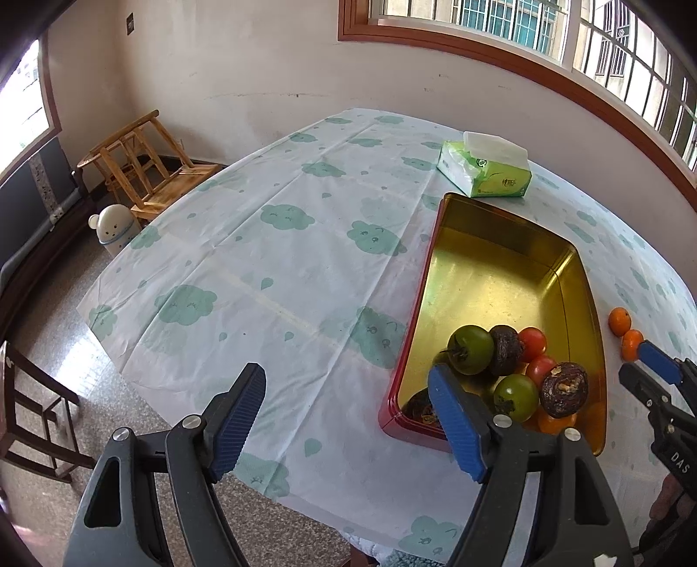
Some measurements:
nearer the camera, point column 386, row 93 or point column 273, row 294: point column 273, row 294
depth of point column 239, row 264: 0.251 m
point column 514, row 177 depth estimate: 0.321 m
lens-to-point column 568, row 286 distance: 0.228 m
viewer distance to point column 438, row 502: 0.134 m
point column 514, row 177 ↔ point column 568, row 286 distance: 0.193 m
depth at point column 407, row 486: 0.142 m
